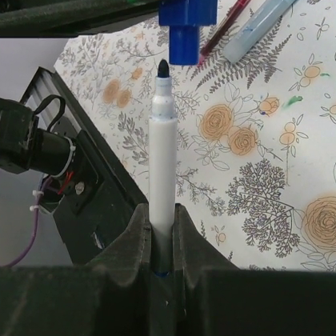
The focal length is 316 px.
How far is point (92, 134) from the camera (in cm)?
47.7
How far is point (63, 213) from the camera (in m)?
0.469
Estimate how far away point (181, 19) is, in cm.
8.2
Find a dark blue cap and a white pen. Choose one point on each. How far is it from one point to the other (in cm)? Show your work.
Dark blue cap: pixel (187, 13), depth ≈ 8.1 cm
White pen: pixel (162, 144), depth ≈ 9.9 cm
Gap in the image plane ≈ 3.3 cm
Depth gap = 9.9 - 8.1 = 1.8 cm
Straight-line distance = √(gap in the image plane² + depth gap²) = √(3.3² + 1.8²) = 3.8 cm
